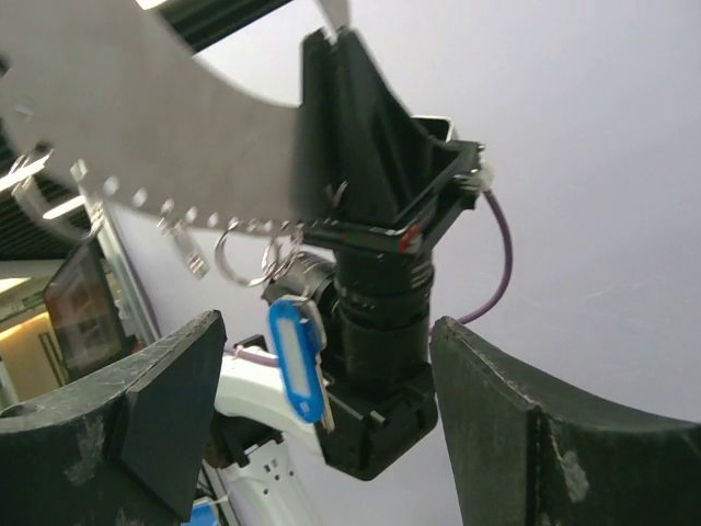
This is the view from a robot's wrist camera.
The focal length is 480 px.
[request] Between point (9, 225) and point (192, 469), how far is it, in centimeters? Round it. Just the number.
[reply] 480
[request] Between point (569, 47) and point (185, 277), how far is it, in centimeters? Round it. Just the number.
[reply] 72
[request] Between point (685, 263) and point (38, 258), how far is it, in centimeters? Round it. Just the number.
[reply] 558
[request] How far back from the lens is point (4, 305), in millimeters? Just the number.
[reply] 4752
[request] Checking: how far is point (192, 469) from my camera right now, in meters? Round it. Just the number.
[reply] 0.12
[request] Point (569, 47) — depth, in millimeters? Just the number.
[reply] 729
